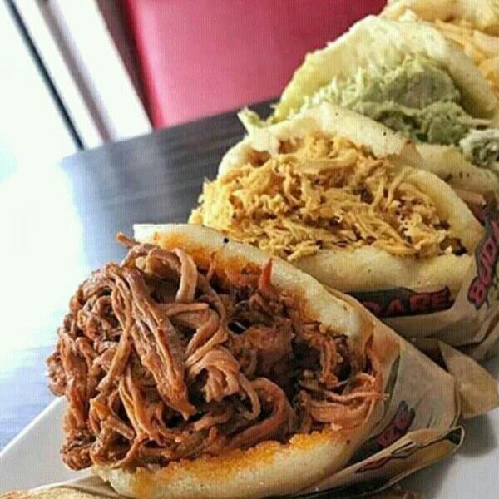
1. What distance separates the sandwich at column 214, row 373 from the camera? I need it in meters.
Around 0.382 m
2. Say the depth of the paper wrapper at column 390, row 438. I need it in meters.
Around 0.423 m
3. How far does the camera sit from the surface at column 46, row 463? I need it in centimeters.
Around 48.0 cm
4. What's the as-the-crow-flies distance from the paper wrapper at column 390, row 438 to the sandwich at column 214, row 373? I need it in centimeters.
Around 6.8 cm
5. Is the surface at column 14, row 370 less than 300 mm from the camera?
No
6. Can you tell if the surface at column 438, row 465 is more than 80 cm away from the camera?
No
